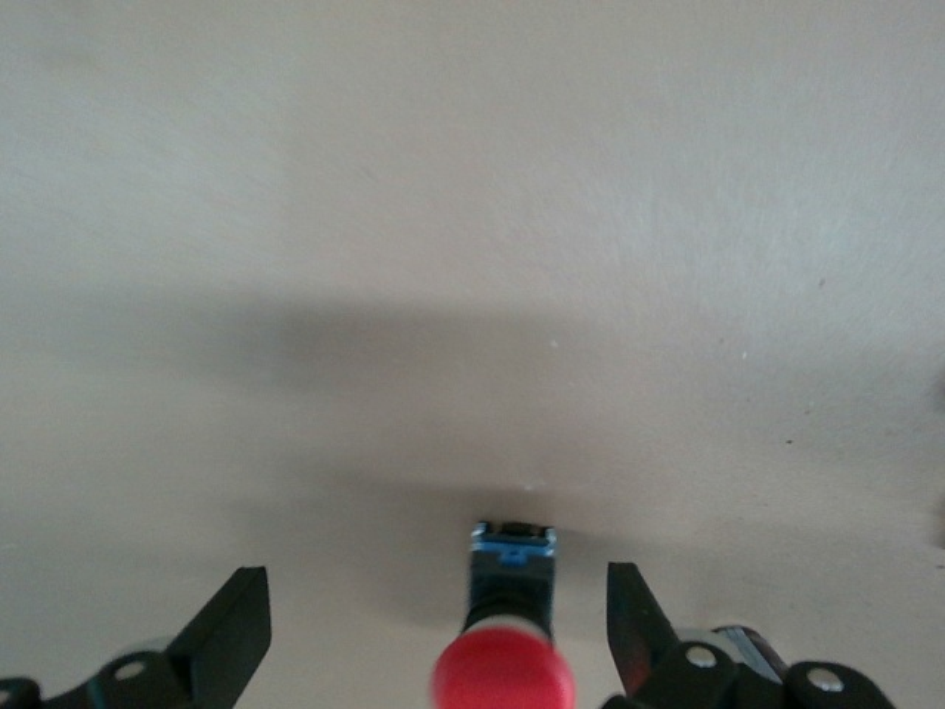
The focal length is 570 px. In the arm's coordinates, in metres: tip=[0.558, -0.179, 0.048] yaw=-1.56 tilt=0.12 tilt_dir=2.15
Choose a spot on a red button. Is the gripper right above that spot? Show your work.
Red button: at (502, 672)
Where the gripper would land: (465, 500)
Offset right in the picture ≈ 0.018 m
Offset up in the picture ≈ -0.018 m
Picture right, in the arm's axes = (cos(yaw), sin(yaw)) = (cos(-1.56), sin(-1.56)) = (0.011, -1.000)
Picture up, in the arm's axes = (-sin(yaw), cos(yaw)) = (1.000, 0.011)
Move = offset right × picture right + offset up × picture up = 0.018 × (0.011, -1.000) + (-0.018) × (1.000, 0.011) = (-0.018, -0.018) m
Target = tip + move = (0.558, -0.179) + (-0.018, -0.018) = (0.540, -0.197) m
Length of the move = √((-0.018)² + (-0.018)²) = 0.025 m
Lined up (within 0.02 m)? 0.025 ≥ 0.02, so no
